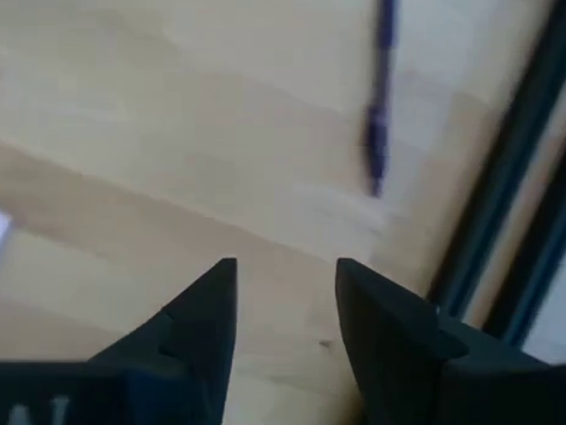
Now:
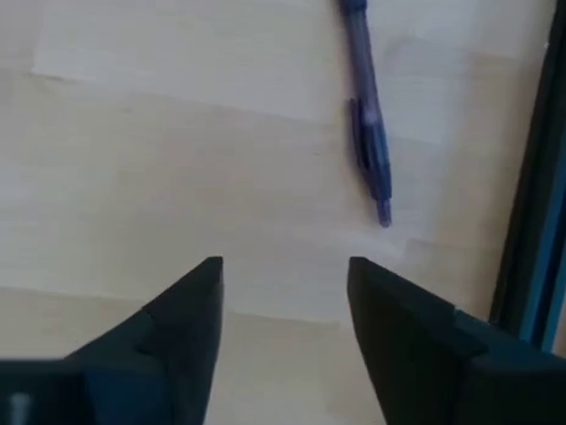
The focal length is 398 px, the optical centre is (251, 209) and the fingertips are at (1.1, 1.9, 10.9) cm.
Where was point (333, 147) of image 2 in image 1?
[348, 135]
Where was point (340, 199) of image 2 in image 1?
[345, 173]
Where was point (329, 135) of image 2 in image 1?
[348, 126]
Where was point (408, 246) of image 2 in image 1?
[389, 217]
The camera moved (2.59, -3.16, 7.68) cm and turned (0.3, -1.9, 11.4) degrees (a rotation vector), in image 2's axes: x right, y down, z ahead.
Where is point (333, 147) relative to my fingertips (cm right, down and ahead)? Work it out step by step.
In image 1: (348, 135)
Lens distortion: small
Corrected for the turn = (348, 135) rotated by (-0.3, 1.9, -11.4) degrees = (345, 117)
Shift in y = 117 - 147 = -30 px
Pixels from centre = 117 - 209 = -92 px
Depth = (focal length · move down - pixels from centre · move ahead) / shift = (398 · (-3.16) - (-92) · 7.68) / (-30) = (-1257.68 - (-706.56)) / (-30) = -551.12 / (-30) = 18.4 cm
Right of the camera = (x - centre x) · depth / focal length = (333 - 251) · 18.4 / 398 = 3.8 cm
Down from the camera = (y - centre y) · depth / focal length = (147 - 209) · 18.4 / 398 = -2.9 cm
Offset = (right, down, depth) - fingertips = (3.8, -2.9, 18.4) - (1.1, 1.9, 10.9) = (2.7, -4.8, 7.5) cm
Between the fingers? no
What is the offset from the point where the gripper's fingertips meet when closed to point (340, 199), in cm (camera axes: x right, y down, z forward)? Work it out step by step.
In image 1: (345, 173)
Lens distortion: small
Corrected for the turn = (345, 173) rotated by (-0.3, 1.9, -11.4) degrees = (350, 155)
Shift in y = 155 - 199 = -44 px
Pixels from centre = 155 - 209 = -54 px
Depth = (focal length · move down - pixels from centre · move ahead) / shift = (398 · (-3.16) - (-54) · 7.68) / (-44) = (-1257.68 - (-414.72)) / (-44) = -842.96 / (-44) = 19.2 cm
Right of the camera = (x - centre x) · depth / focal length = (340 - 251) · 19.2 / 398 = 4.3 cm
Down from the camera = (y - centre y) · depth / focal length = (199 - 209) · 19.2 / 398 = -0.5 cm
Offset = (right, down, depth) - fingertips = (4.3, -0.5, 19.2) - (1.1, 1.9, 10.9) = (3.2, -2.4, 8.3) cm
Between the fingers? no
